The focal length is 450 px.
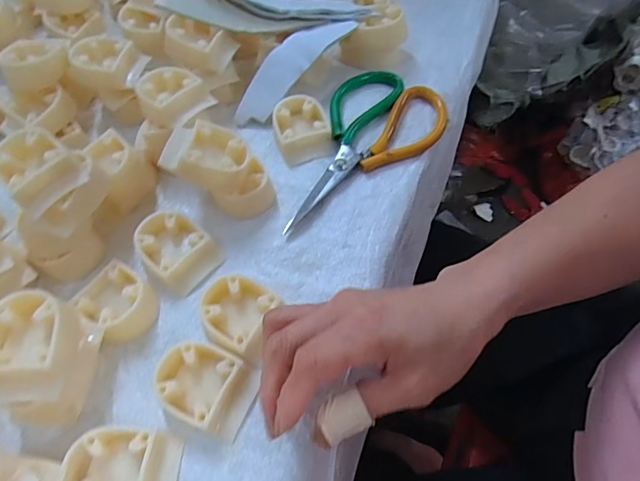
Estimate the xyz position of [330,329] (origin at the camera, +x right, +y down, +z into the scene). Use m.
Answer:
(0.005, 0.043, 0.220)

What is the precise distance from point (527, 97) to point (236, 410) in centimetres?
108.2

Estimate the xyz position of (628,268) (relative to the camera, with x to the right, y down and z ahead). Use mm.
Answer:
(198, 18, 293)

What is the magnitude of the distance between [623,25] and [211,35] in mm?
1155

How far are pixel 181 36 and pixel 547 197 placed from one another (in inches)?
44.62

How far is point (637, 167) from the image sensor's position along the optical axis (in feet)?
0.967

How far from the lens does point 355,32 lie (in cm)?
42.4

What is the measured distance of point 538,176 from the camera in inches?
49.48

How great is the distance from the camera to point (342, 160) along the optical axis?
37.5cm

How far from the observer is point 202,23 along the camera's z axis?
1.340ft

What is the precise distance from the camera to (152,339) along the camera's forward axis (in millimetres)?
311

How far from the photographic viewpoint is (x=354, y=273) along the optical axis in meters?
0.330

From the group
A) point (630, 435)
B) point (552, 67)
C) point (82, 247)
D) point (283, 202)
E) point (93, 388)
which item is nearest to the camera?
point (630, 435)

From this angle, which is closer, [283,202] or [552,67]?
[283,202]

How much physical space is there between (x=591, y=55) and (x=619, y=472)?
113.6cm

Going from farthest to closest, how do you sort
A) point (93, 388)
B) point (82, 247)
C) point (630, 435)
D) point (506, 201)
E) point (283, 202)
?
1. point (506, 201)
2. point (283, 202)
3. point (82, 247)
4. point (93, 388)
5. point (630, 435)

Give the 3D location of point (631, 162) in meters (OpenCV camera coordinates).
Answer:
(0.205, -0.051, 0.301)

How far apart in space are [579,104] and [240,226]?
1174 millimetres

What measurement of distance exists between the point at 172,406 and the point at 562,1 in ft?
3.776

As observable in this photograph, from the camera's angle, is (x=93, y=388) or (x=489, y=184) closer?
(x=93, y=388)

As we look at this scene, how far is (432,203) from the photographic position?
1.382 feet

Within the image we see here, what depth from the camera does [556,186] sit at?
4.081 feet

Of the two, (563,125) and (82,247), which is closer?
(82,247)
